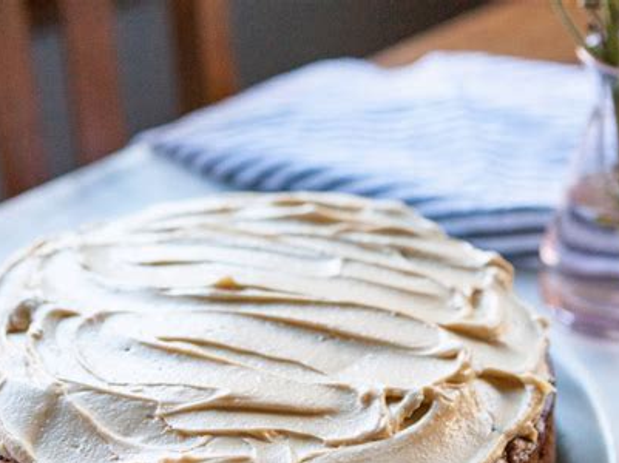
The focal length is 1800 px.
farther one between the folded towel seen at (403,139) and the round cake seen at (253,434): the folded towel
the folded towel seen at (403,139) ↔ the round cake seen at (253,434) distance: 17.5 in
